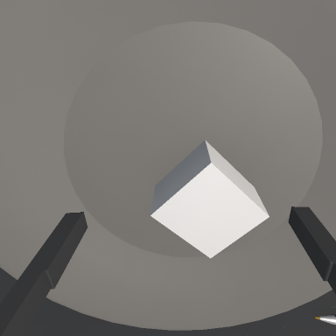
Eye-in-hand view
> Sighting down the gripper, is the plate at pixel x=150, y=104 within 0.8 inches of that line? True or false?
false
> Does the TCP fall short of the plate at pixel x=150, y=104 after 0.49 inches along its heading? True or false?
true
